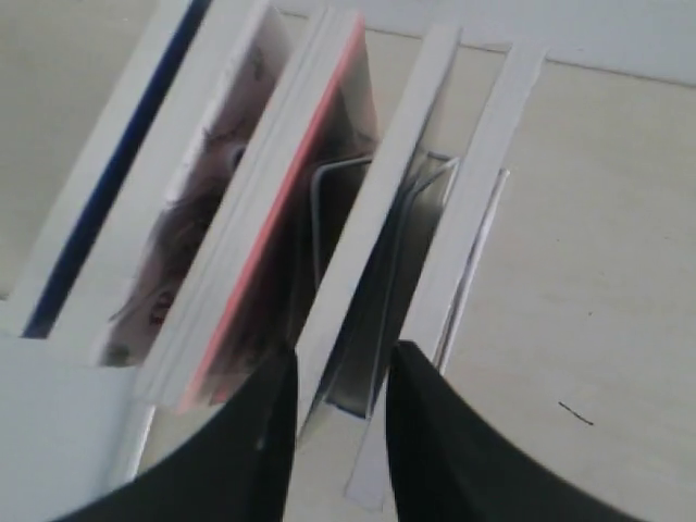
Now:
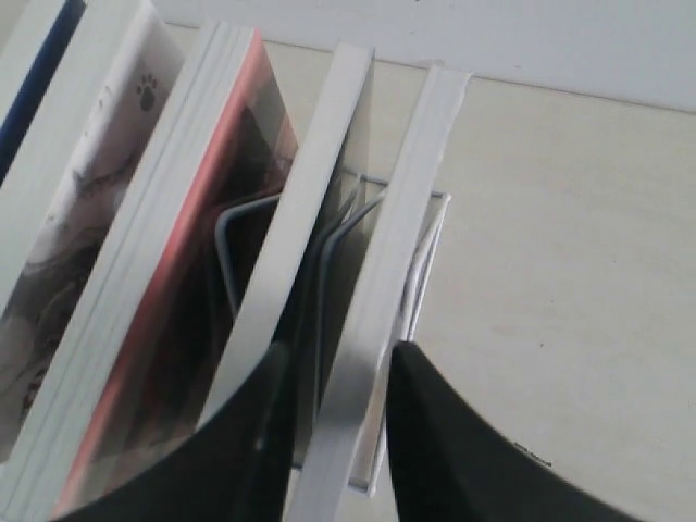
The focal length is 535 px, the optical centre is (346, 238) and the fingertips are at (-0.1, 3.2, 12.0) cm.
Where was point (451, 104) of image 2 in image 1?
[525, 85]
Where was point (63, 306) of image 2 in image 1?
[186, 240]
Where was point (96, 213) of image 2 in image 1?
[215, 165]
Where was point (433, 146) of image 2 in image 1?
[505, 125]
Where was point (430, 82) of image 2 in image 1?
[507, 64]
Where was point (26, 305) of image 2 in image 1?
[162, 235]
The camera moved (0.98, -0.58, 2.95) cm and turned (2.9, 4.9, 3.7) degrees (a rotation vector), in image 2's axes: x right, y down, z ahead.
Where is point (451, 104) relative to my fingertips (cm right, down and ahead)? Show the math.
Same point in image 1: (525, 85)
Lens distortion: small, but there's too little parallax to triangulate reliably
Depth ≈ 14.8 cm
Right of the camera = (x - centre x) * depth / focal length = (451 - 346) * 14.8 / 535 = 2.9 cm
Down from the camera = (y - centre y) * depth / focal length = (104 - 238) * 14.8 / 535 = -3.7 cm
From the fingertips = (right, down, depth) - fingertips = (2.9, -3.7, 14.8) - (-0.1, 3.2, 12.0) = (3.0, -6.9, 2.8) cm
Between the fingers? no
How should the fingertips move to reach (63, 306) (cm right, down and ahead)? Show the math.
Same point in image 1: (186, 240)
Lens distortion: small
Without the rotation = (186, 240) rotated by (-2.9, -4.9, -3.7) degrees = (136, 280)
Disparity in x = 136 - 63 = 73 px
Pixels from centre = 136 - 346 = -210 px
Depth = (focal length * move right - pixels from centre * move ahead) / disparity = (535 * 0.98 - (-210) * 2.95) / 73 = (524.3 - (-619.5)) / 73 = 1143.8 / 73 = 15.7 cm
Right of the camera ≈ -8.2 cm
Down from the camera ≈ 2.0 cm
From the fingertips = (right, down, depth) - fingertips = (-8.2, 2.0, 15.7) - (-0.1, 3.2, 12.0) = (-8.1, -1.2, 3.7) cm
Between the fingers? no
